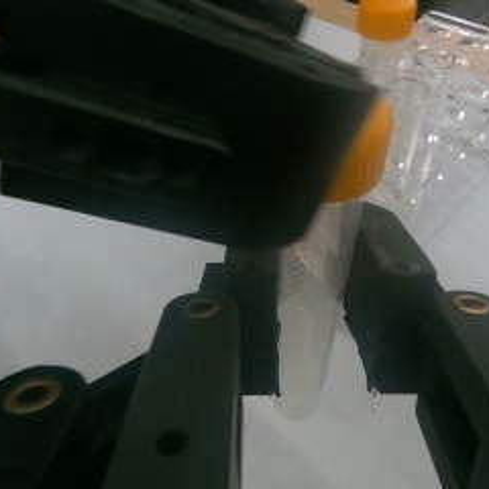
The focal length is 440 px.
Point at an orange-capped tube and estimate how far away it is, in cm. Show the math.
Pixel: (392, 23)
Endpoints: (357, 20), (412, 20)
Apparent span = 412 - 357 = 55 px
Physical span ≈ 2.0 cm
Distance from the camera = focal length × physical span / apparent span = 440 × 2.0 / 55 = 16.0 cm
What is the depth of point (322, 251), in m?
0.085
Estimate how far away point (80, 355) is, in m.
0.201
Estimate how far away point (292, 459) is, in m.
0.172
